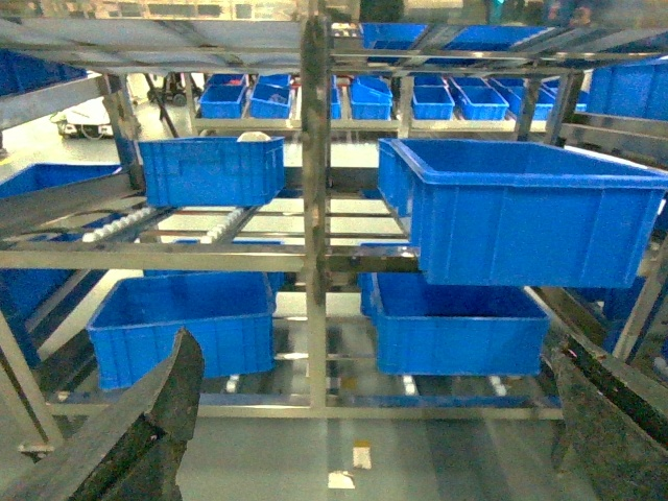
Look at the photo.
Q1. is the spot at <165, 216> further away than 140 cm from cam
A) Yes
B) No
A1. B)

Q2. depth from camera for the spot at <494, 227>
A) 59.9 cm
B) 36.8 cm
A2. A)

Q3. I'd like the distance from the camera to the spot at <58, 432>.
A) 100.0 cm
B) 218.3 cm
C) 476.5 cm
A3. A)

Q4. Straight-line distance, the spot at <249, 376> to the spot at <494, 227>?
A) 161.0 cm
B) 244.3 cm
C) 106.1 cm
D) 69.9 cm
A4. C)

